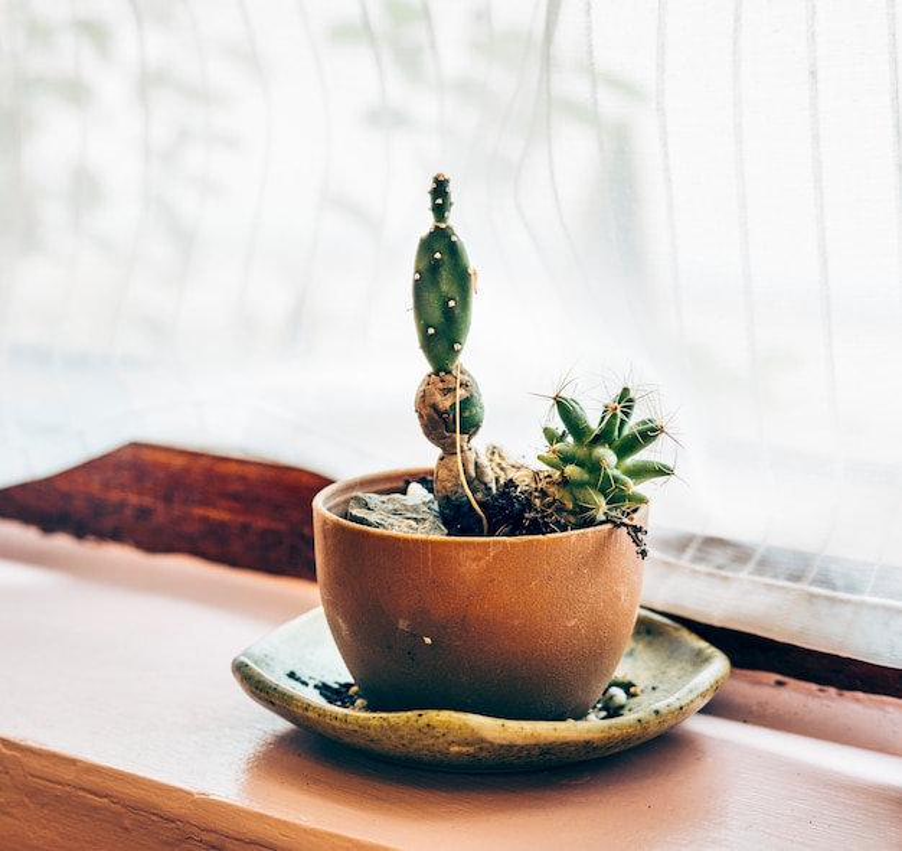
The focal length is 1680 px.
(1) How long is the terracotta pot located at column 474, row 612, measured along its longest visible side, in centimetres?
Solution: 9.1 centimetres.
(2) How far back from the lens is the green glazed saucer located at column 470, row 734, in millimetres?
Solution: It's roughly 474 millimetres from the lens.
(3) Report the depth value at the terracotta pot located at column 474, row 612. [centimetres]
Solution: I'd say 47.7 centimetres.
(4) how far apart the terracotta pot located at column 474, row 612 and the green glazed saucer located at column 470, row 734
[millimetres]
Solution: Approximately 34 millimetres.
